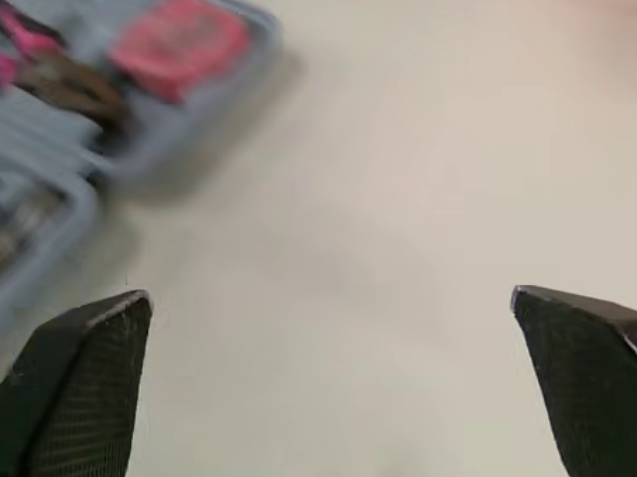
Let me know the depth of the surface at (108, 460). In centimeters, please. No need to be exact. 7 cm
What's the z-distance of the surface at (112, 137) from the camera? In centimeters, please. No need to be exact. 23 cm
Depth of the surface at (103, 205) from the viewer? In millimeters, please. 221 mm
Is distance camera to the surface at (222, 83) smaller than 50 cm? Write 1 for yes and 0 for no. 1
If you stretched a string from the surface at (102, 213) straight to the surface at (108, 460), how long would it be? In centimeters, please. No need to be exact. 16 cm
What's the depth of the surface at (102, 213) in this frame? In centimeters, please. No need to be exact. 22 cm
